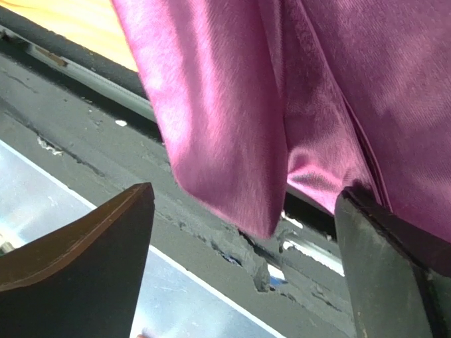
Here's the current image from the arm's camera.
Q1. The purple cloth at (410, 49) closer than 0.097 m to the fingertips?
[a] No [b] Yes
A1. [b] Yes

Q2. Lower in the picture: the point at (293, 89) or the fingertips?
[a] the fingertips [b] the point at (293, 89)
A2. [a] the fingertips

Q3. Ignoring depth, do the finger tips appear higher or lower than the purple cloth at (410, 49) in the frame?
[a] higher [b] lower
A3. [b] lower

